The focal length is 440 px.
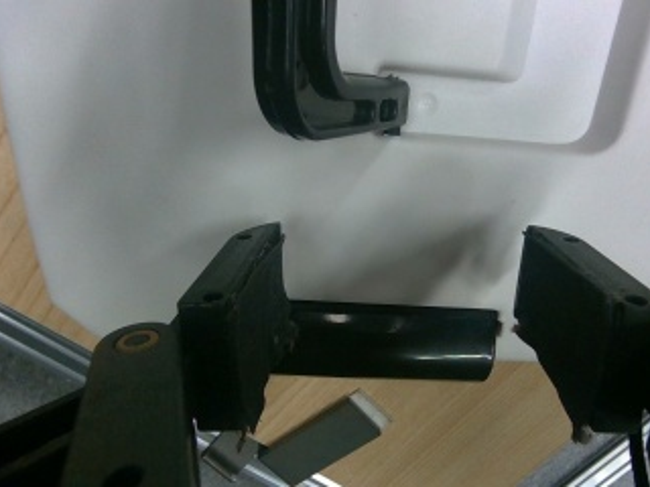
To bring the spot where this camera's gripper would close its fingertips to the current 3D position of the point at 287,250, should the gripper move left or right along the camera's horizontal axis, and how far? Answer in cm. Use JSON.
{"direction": "left", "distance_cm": 2.9}

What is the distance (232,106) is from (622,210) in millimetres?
100

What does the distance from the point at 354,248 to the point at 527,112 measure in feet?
0.178

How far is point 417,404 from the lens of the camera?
6.44 inches

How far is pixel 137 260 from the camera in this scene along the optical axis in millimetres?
117

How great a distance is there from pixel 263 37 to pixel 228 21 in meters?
0.046

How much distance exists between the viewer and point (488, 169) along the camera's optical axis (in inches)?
4.16

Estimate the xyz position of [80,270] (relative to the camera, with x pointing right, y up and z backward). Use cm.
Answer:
(-6.2, -0.7, -11.7)

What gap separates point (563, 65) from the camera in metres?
0.099

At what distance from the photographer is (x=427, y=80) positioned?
101mm

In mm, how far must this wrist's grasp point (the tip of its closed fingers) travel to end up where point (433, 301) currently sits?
15

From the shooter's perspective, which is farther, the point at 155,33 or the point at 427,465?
the point at 427,465

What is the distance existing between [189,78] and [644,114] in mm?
107

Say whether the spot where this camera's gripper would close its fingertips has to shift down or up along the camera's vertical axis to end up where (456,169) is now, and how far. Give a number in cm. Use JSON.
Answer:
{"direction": "up", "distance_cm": 2.6}

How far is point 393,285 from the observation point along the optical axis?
0.117m

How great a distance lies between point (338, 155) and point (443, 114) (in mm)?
27

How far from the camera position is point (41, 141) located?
0.351 feet

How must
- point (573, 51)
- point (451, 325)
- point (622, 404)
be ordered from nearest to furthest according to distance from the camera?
point (622, 404), point (573, 51), point (451, 325)

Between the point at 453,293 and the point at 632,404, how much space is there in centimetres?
5.3

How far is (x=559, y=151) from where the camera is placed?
4.11 inches

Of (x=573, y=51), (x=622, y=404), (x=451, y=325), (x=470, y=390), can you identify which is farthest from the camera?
(x=470, y=390)

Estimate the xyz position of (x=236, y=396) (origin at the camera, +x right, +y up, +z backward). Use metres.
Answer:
(-0.014, -0.025, -0.073)

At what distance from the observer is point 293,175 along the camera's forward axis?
0.353ft

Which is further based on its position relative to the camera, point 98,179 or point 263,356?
point 98,179

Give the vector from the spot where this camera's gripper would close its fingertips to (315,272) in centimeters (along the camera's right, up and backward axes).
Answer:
(-2.1, 0.0, -0.5)

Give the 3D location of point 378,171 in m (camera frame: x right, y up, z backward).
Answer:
(0.013, 0.018, -0.107)

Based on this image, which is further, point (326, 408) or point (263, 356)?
point (326, 408)
